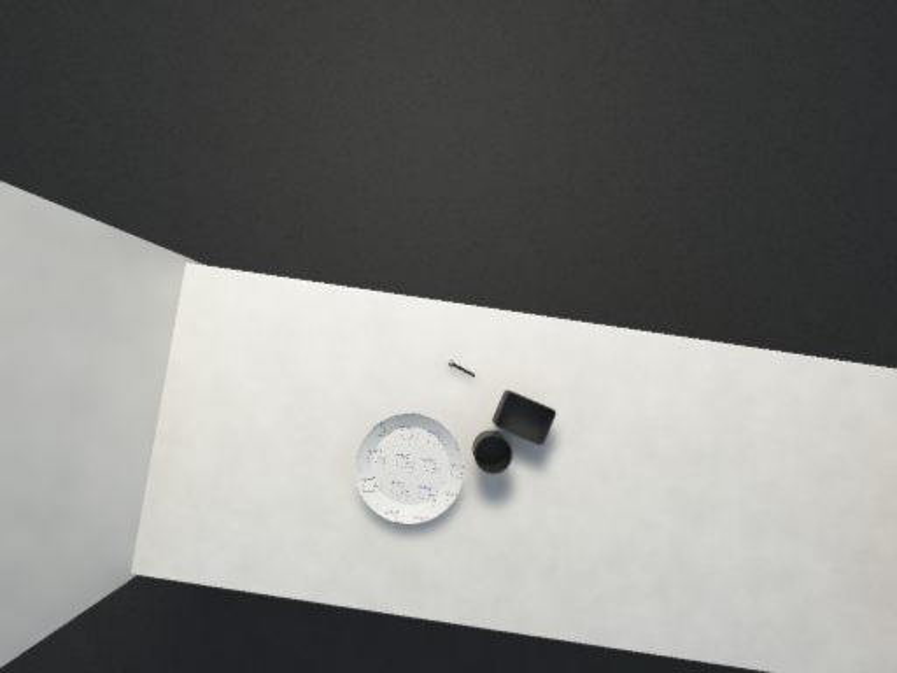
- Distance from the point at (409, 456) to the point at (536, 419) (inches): 9.5 inches
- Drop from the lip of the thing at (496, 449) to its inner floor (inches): 2.4 inches
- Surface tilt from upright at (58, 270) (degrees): 0°
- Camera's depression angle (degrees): 87°
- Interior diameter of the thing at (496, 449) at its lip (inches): 2.3 inches
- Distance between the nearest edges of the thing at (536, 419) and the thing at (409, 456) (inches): 2.8 inches
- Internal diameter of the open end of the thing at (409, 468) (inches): 7.6 inches
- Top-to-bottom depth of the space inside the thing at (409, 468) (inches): 0.8 inches
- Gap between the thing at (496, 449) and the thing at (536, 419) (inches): 0.4 inches
